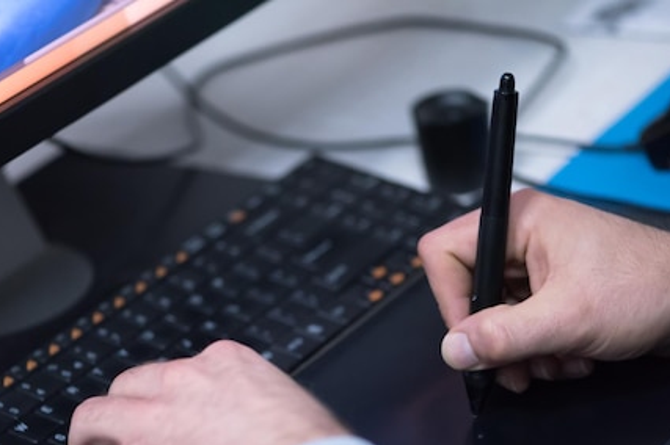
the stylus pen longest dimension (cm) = 16
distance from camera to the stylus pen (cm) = 98
